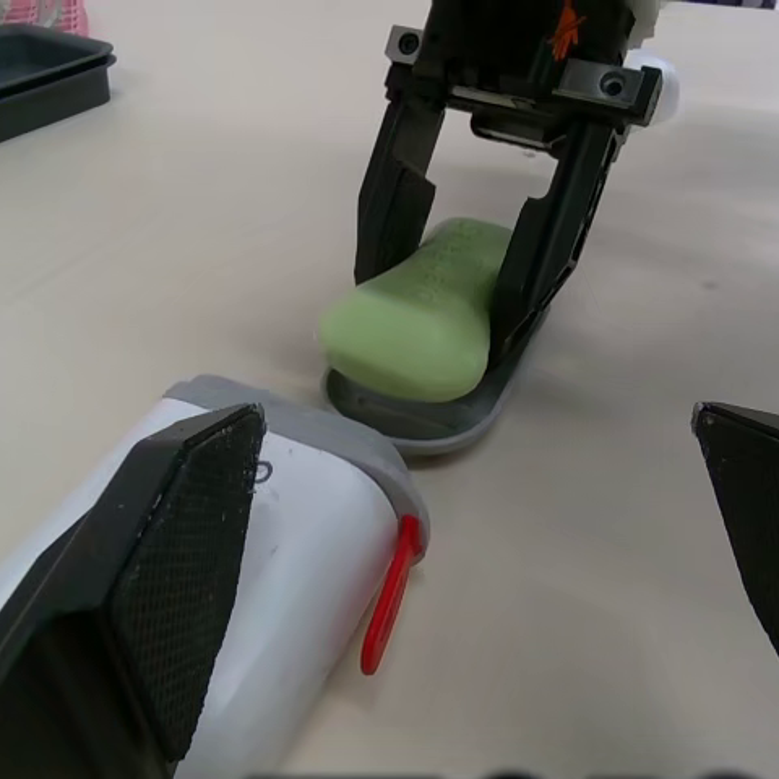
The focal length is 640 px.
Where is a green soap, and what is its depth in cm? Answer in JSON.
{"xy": [411, 309], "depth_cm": 16.8}
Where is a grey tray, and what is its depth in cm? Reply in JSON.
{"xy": [408, 429], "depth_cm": 17.3}
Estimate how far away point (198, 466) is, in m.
0.075
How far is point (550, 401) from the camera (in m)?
0.184
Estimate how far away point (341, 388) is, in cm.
18.5
